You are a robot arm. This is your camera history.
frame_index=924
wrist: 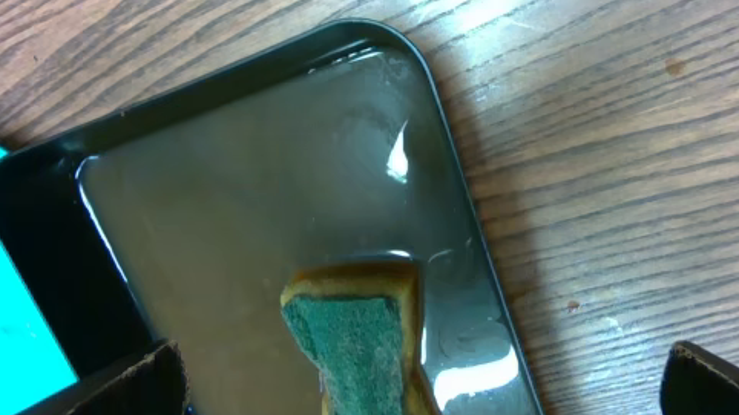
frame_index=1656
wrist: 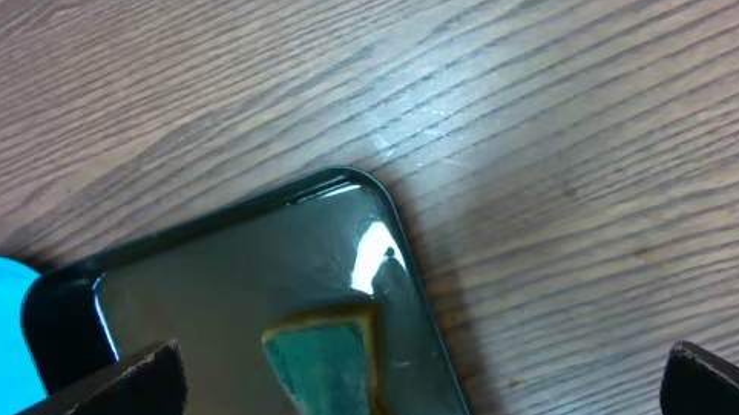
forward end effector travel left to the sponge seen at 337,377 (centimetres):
10.3
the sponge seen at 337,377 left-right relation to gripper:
left
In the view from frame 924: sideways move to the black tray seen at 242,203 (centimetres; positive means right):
-7.9
